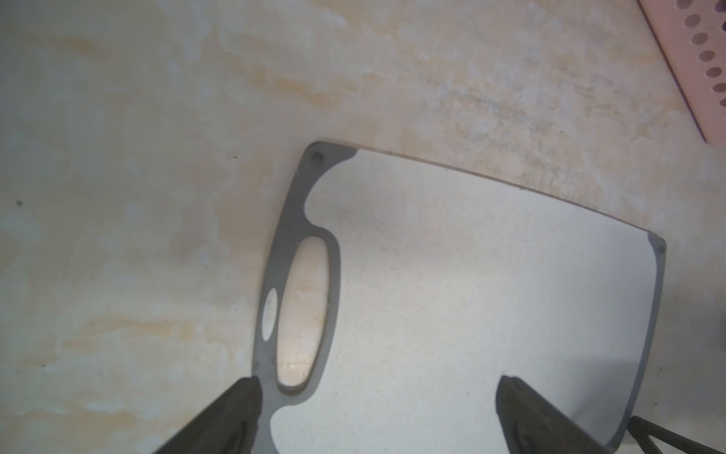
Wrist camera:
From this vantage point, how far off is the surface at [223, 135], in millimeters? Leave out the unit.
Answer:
135
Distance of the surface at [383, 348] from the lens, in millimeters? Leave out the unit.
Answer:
168
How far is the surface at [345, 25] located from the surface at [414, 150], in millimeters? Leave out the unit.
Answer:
77
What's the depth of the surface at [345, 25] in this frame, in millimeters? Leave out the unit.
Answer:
146
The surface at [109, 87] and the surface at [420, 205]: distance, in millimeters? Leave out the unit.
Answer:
171
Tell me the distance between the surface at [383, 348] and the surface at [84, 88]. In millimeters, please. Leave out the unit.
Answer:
202
